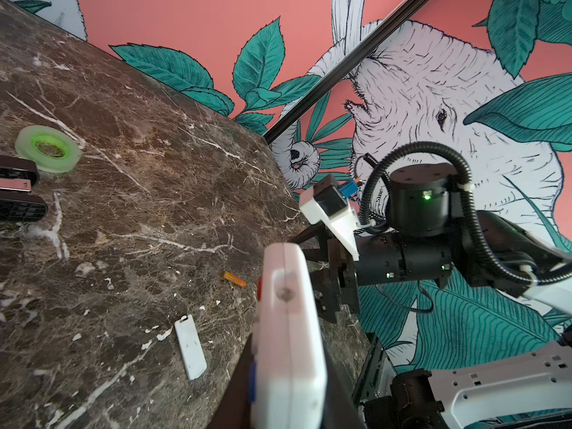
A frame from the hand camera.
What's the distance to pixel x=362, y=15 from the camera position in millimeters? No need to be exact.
680
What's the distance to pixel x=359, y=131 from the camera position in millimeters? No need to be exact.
787
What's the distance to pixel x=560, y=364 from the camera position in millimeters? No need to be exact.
338
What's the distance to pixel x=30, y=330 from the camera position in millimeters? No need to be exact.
188
